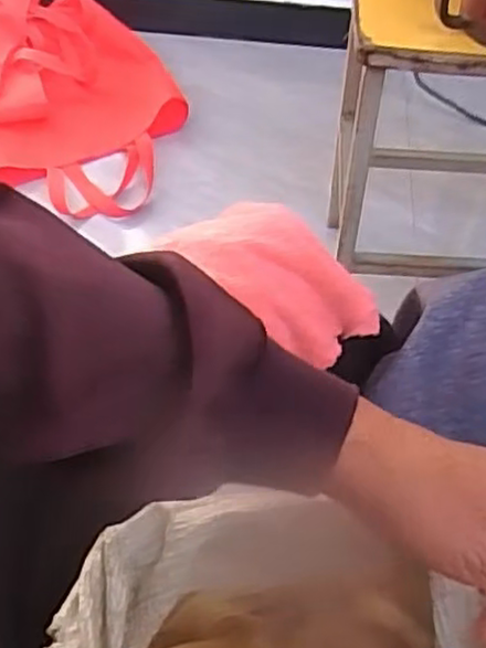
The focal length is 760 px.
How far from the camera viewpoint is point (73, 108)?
1.316 meters

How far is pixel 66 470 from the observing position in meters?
0.410

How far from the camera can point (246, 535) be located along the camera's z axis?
0.446 m

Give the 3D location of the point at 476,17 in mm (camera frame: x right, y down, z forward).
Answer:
(208, -273, 667)

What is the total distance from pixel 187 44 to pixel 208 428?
1.331 meters

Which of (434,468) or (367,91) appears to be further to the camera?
(367,91)

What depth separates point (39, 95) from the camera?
130.8 cm

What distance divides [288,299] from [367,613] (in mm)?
197

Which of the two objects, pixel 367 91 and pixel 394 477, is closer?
pixel 394 477

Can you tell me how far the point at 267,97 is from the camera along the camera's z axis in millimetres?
1401

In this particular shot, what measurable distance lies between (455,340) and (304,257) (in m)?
0.178

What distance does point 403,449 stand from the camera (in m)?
0.298

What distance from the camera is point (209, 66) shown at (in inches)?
58.77

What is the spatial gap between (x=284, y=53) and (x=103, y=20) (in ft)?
1.108

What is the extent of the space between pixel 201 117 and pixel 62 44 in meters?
0.297

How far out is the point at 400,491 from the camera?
291 millimetres

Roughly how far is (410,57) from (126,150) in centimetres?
67.3

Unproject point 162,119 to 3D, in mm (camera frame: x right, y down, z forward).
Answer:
(-130, -336, 1270)

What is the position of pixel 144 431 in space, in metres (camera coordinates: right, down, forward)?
(-0.041, 0.045, 0.320)

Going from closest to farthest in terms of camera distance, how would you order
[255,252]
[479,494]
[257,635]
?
[479,494] → [257,635] → [255,252]

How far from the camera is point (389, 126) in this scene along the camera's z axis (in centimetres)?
142.1

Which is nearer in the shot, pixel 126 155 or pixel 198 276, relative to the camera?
pixel 198 276

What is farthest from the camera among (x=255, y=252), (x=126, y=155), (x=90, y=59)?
(x=90, y=59)
